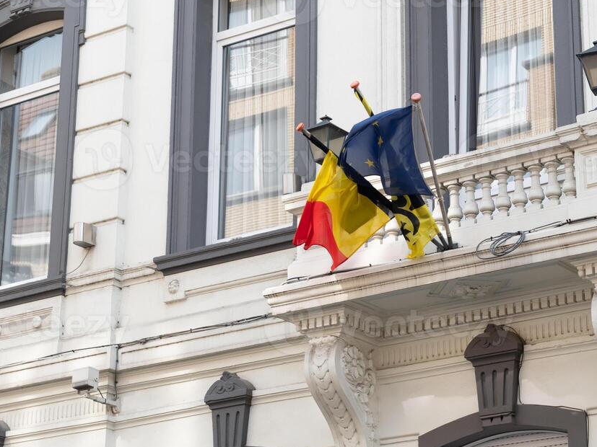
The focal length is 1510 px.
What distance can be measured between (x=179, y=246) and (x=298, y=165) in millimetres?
1294

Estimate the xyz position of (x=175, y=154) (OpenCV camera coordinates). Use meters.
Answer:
(-1.12, -0.63, 13.73)

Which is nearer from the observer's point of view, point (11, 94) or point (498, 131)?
point (498, 131)

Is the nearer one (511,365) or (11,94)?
(511,365)

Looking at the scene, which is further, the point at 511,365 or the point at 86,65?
the point at 86,65

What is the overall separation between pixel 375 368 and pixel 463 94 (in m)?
2.47

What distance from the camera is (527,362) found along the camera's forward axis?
1102cm

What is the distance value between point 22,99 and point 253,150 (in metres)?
3.01

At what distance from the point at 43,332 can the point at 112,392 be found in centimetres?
109

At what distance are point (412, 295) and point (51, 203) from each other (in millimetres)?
4876

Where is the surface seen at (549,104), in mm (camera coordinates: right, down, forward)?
(1993, -947, 11916)

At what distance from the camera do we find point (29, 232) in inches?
588

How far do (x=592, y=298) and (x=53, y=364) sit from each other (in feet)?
17.2

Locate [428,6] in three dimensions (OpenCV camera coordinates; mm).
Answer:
(1090, -1820, 12608)

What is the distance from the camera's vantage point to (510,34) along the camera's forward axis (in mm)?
12430

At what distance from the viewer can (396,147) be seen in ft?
34.8

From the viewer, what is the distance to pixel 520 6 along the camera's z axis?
12429mm

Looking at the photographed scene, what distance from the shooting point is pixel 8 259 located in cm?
1506

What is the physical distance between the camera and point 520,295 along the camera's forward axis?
11037 mm

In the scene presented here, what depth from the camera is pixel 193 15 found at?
1414cm

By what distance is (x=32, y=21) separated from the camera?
15414mm
